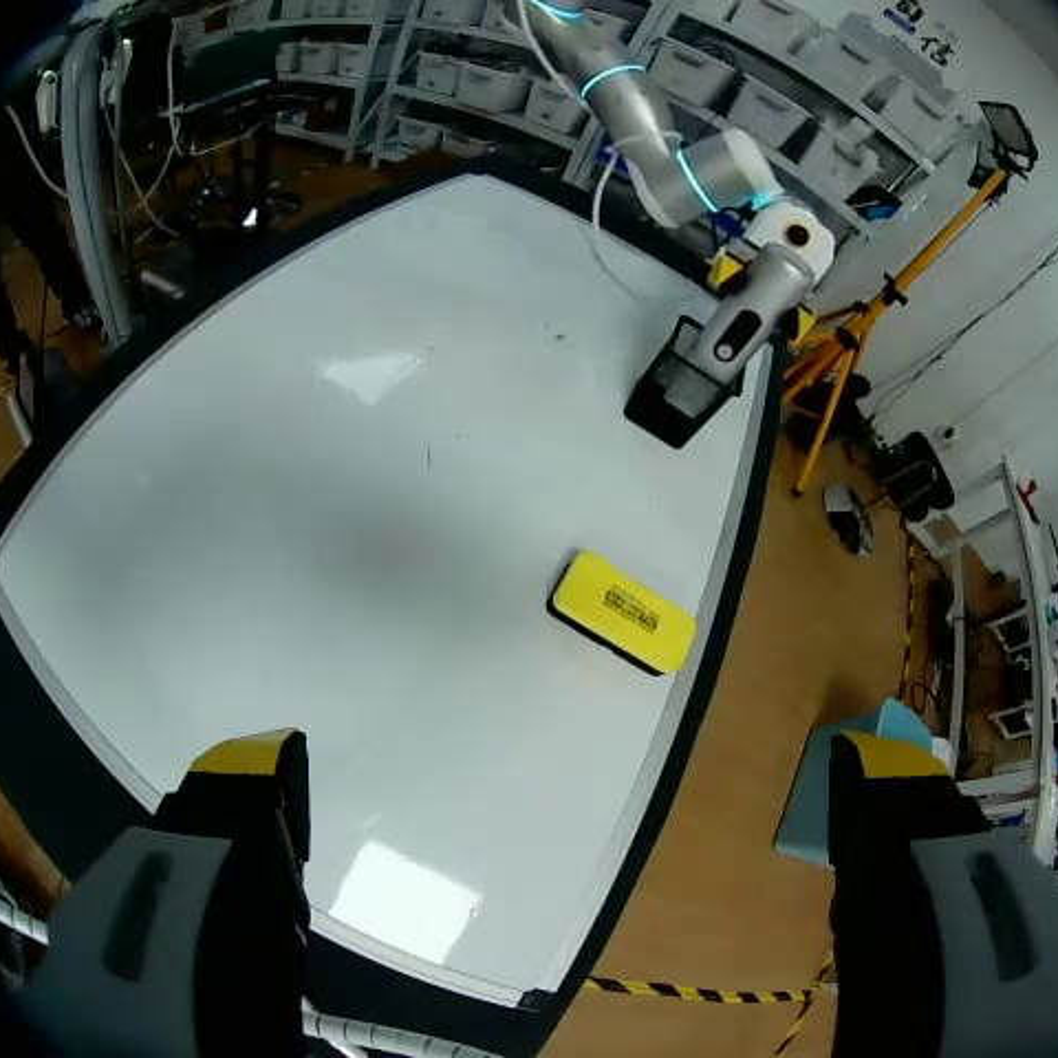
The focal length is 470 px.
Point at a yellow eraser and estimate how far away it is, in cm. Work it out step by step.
Location: (598, 600)
Opposite edges: (562, 576), (687, 655)
Apparent span = √((687 - 562)² + (655 - 576)²) = 148 px
Actual span ≈ 11.2 cm
Depth = focal length · actual span / apparent span = 470 · 11.2 / 148 = 35.6 cm
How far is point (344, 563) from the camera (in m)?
0.299
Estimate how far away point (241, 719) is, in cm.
22.8
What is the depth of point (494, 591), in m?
0.331
